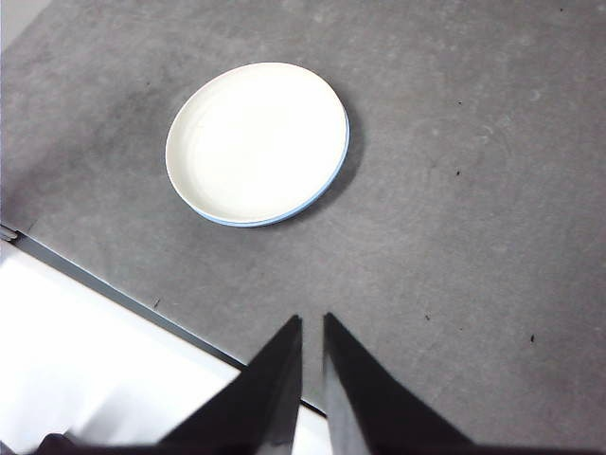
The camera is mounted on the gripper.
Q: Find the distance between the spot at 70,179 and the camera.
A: 544 mm
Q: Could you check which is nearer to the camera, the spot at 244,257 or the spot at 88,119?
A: The spot at 244,257
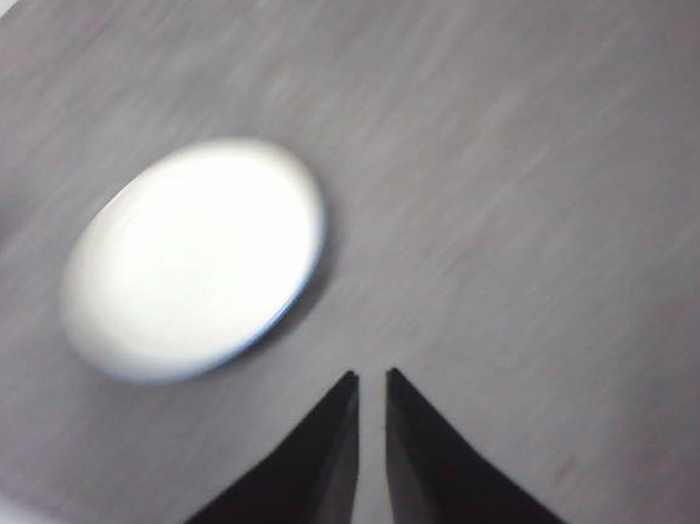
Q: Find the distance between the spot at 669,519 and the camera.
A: 317 mm
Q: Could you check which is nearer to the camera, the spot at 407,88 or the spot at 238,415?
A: The spot at 238,415
